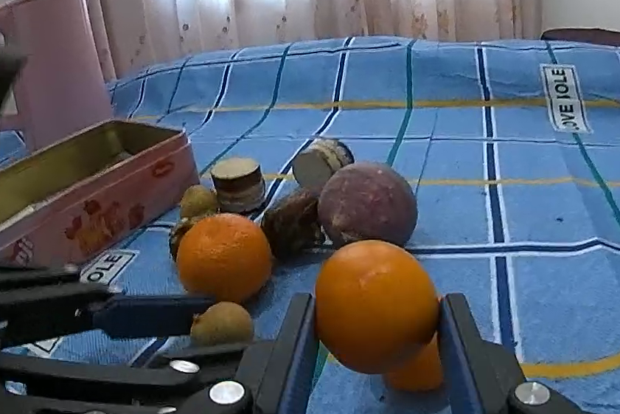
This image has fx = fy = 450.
From the blue checked cloth at pixel [617, 288] to the pink jug at pixel [60, 92] it is 61.3 centimetres.
Side to side, the width of the orange at pixel [375, 295] is about 3.1 centimetres.
